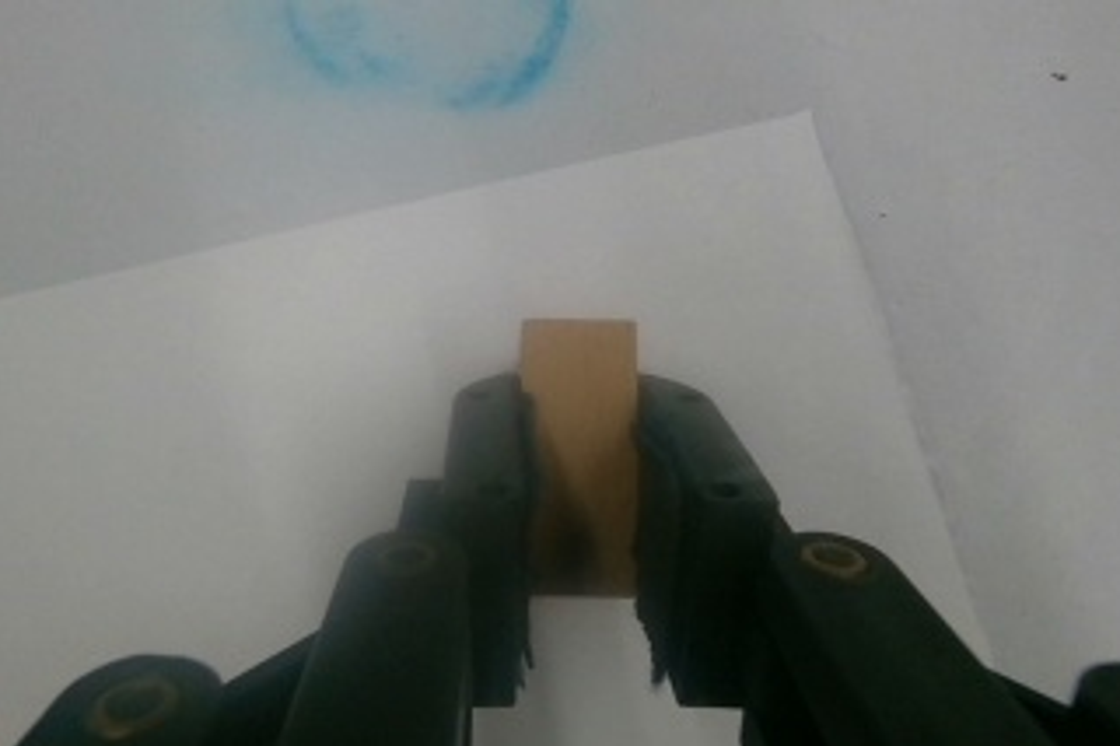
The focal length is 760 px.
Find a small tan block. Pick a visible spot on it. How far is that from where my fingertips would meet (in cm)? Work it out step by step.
Where the fingertips would meet: at (573, 464), depth ≈ 11.2 cm
Small tan block: at (579, 411), depth ≈ 9.6 cm
Ahead = object depth - fingertip depth = 9.6 - 11.2 = -1.6 cm
Right of the fingertips ≈ -0.1 cm
Down from the fingertips ≈ -0.8 cm
Total distance = sqrt(ahead^2 + right^2 + down^2) = sqrt((-1.6)^2 + (-0.1)^2 + (-0.8)^2) = 1.8 cm
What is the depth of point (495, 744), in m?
0.112
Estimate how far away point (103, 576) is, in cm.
11.2
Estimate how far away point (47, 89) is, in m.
0.123
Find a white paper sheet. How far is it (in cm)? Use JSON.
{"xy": [208, 436], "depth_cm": 11.6}
